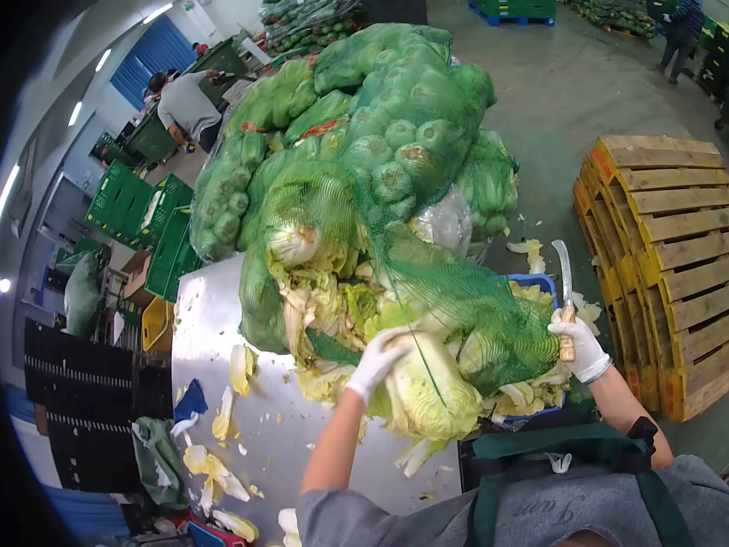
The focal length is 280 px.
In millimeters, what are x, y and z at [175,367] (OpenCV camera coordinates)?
(-839, 386, 955)

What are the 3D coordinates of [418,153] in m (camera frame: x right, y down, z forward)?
(0.116, -0.277, 0.596)

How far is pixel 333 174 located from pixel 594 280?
4.742 ft

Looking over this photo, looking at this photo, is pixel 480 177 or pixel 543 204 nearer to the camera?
pixel 480 177

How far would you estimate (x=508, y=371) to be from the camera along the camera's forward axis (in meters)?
0.519

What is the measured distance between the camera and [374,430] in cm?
57.8

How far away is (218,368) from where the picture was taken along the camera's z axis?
84.8 centimetres

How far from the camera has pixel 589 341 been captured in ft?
0.924

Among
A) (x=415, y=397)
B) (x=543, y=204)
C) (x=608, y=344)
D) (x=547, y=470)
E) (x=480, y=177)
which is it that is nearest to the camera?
(x=547, y=470)

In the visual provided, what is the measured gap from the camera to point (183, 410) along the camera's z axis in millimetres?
853

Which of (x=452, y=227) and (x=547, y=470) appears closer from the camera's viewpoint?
(x=547, y=470)

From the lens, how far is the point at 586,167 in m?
0.974

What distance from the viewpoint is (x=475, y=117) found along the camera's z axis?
74.0 cm

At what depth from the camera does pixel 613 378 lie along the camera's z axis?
24.9 cm

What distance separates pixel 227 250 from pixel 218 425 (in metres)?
0.718

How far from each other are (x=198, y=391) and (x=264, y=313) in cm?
56.7

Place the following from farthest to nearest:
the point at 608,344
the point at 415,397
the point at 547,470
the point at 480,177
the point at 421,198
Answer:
the point at 608,344 > the point at 480,177 > the point at 421,198 > the point at 415,397 > the point at 547,470

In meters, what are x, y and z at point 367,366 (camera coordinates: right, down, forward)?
(0.002, 0.158, 0.460)

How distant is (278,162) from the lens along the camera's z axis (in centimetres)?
112.0

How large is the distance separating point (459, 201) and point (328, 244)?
0.422m

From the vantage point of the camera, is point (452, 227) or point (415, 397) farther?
point (452, 227)

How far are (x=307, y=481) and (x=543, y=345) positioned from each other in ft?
1.382

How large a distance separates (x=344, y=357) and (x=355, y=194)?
1.122 ft
